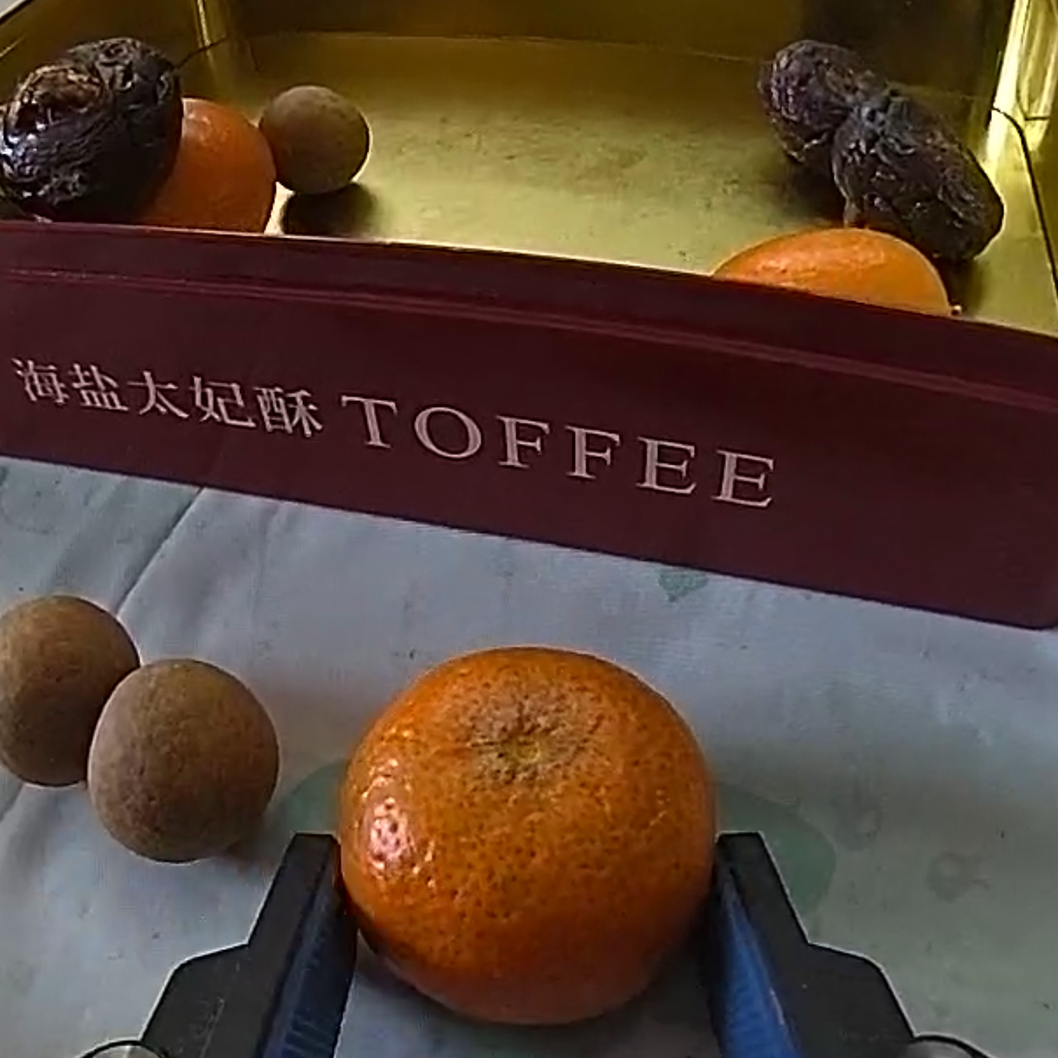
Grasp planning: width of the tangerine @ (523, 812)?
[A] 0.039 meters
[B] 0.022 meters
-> A
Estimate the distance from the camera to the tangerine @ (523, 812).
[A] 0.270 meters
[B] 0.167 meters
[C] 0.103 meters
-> C
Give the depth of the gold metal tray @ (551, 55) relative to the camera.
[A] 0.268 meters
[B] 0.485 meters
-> A
